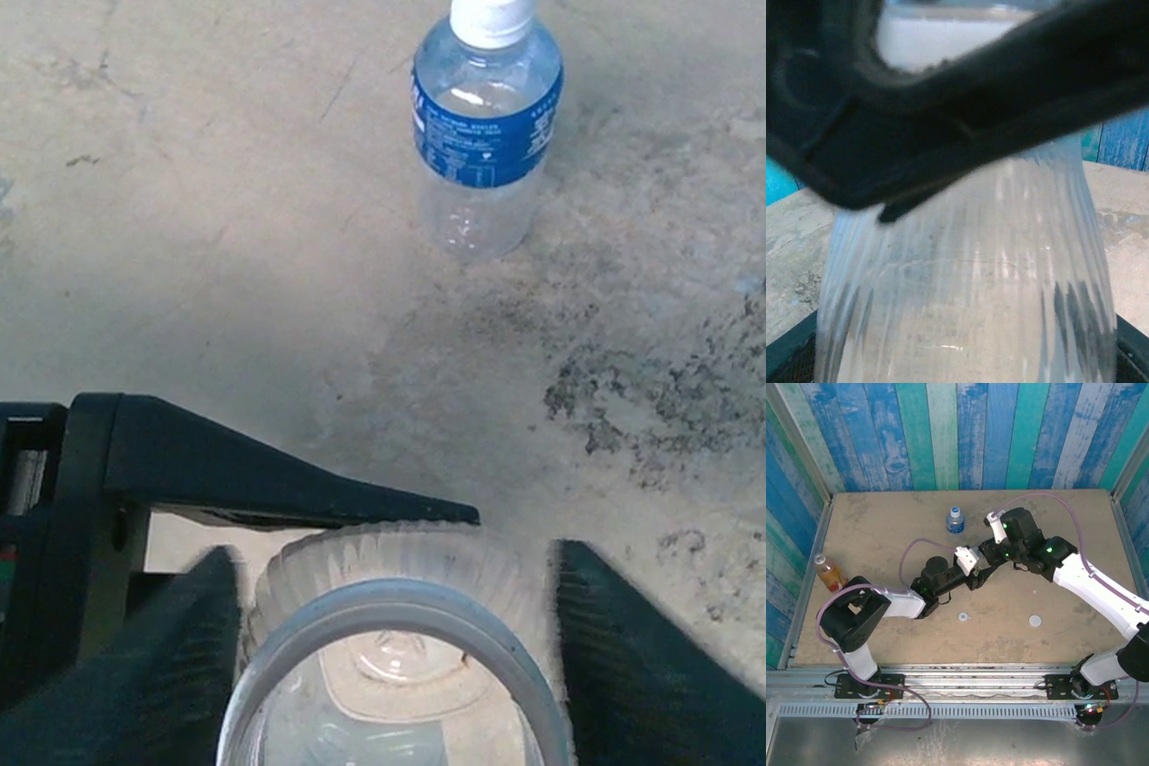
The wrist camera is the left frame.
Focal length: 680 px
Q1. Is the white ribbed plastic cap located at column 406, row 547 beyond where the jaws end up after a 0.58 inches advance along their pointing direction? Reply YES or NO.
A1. YES

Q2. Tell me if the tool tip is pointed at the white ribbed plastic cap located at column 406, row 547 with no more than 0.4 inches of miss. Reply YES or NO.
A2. NO

